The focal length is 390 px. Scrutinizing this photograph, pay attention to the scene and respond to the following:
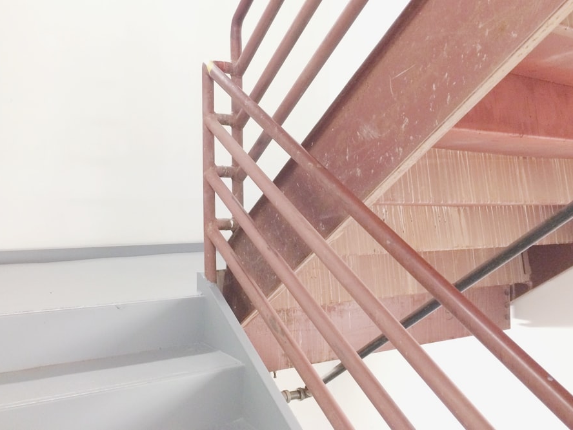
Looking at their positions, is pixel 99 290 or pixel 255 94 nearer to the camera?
pixel 255 94

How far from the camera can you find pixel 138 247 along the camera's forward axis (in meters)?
2.22

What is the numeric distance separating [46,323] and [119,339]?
0.20 meters

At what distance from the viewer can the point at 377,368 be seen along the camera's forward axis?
2.29 meters

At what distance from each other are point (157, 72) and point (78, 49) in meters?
0.42

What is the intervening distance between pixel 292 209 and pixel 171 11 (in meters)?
2.00

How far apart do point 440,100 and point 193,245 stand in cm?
191

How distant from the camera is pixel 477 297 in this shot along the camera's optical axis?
205 centimetres

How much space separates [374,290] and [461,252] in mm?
516

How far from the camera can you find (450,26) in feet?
2.25

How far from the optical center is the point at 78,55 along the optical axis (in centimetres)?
208

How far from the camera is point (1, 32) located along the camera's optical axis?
191 cm

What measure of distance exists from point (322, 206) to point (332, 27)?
15.7 inches

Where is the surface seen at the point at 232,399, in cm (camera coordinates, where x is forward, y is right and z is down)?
(104, -14, 49)

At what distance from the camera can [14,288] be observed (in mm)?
1384

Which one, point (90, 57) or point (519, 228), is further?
point (90, 57)

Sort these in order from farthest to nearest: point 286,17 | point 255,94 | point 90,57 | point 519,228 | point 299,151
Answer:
1. point 286,17
2. point 90,57
3. point 519,228
4. point 255,94
5. point 299,151

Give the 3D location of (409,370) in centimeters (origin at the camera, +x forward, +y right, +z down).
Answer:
(237, 74, 93)

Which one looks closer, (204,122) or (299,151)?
(299,151)

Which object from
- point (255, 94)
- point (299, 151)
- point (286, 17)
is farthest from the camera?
point (286, 17)

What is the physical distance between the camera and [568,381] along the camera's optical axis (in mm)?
1792

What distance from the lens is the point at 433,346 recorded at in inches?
92.1

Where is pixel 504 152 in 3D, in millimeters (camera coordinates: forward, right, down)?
(1129, 618, -178)
